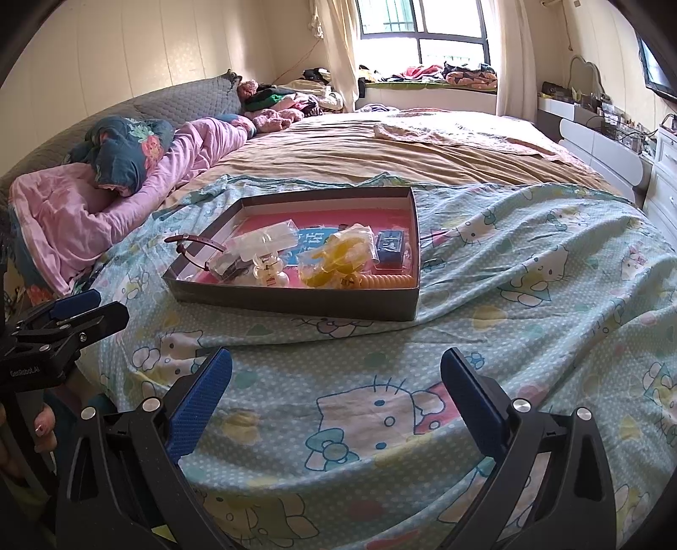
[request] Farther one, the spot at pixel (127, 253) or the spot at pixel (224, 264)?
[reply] The spot at pixel (127, 253).
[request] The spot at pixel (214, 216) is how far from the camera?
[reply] 49.8 cm.
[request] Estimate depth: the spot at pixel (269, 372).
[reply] 20.4 cm.
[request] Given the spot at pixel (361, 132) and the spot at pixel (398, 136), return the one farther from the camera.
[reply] The spot at pixel (361, 132).
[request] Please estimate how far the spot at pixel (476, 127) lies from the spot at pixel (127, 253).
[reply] 128.5 cm.
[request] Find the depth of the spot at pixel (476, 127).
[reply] 85.6 cm.
